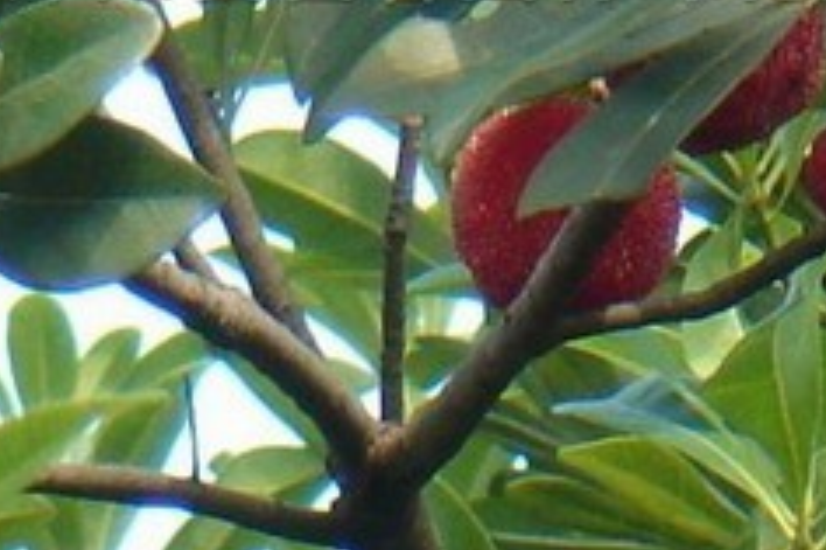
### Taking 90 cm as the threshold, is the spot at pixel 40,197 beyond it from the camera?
no

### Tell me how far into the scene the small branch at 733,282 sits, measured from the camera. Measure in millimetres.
659 mm

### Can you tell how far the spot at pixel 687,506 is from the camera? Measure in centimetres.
79.6 cm

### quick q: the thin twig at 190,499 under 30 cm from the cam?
no

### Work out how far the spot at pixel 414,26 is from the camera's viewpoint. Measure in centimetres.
63.9 cm

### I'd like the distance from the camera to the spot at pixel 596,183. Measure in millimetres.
624 mm

